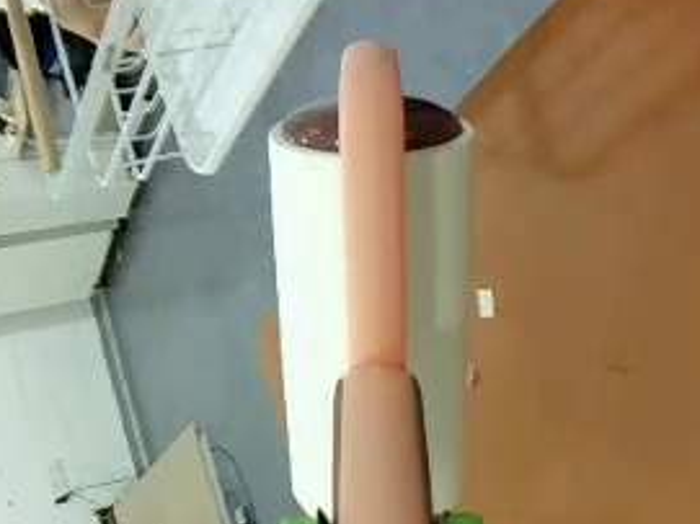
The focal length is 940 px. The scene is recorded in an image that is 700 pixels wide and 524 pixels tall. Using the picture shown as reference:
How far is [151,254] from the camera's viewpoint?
4.645 meters

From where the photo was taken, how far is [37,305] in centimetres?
540.0

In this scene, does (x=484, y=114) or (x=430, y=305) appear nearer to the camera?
(x=430, y=305)

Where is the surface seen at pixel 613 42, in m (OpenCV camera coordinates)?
(0.152, -0.130, 0.523)

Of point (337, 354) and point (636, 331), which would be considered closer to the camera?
point (337, 354)

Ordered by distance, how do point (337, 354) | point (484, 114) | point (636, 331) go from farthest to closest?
point (484, 114), point (636, 331), point (337, 354)

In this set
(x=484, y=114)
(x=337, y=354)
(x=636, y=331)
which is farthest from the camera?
(x=484, y=114)

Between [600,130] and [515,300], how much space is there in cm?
14.8

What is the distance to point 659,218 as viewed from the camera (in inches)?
20.12

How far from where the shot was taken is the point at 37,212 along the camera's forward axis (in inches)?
185.22

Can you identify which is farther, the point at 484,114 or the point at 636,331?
the point at 484,114

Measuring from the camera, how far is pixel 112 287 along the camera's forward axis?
539.5 cm

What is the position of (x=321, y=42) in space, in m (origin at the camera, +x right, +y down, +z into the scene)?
(-0.088, -0.657, 2.750)

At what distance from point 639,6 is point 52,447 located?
5.219 metres

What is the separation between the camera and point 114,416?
213.52 inches

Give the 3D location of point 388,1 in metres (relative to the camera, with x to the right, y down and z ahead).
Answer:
(0.095, -0.683, 2.384)

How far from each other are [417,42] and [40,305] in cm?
382.1

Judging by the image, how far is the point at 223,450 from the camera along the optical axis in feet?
13.292

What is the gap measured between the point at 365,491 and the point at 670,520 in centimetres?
44.4

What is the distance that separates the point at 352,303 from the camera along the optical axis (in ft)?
0.572

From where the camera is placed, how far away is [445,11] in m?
2.153

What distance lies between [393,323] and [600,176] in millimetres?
407
